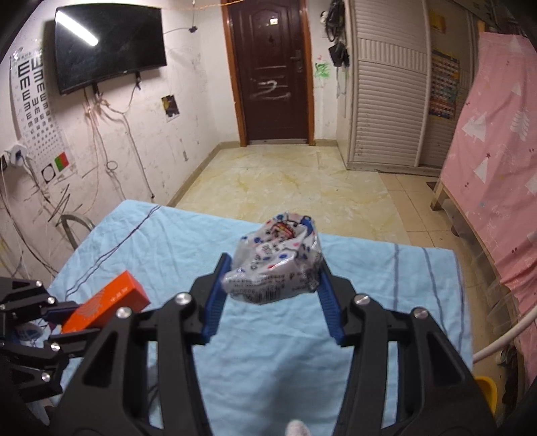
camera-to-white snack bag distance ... 9.6 cm.
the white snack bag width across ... 4.8 cm.
